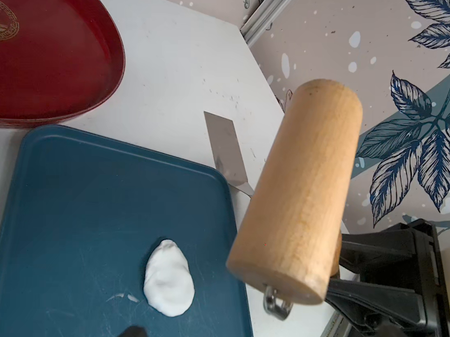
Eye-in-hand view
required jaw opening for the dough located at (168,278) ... 5 centimetres.
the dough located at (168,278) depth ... 32 centimetres.
